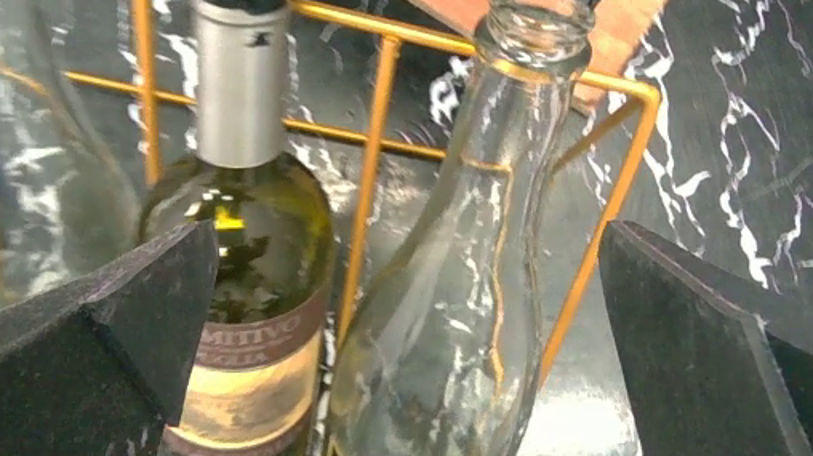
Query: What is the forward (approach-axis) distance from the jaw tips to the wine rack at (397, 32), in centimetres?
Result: 8 centimetres
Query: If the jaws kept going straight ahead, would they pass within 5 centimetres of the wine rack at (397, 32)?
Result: Yes
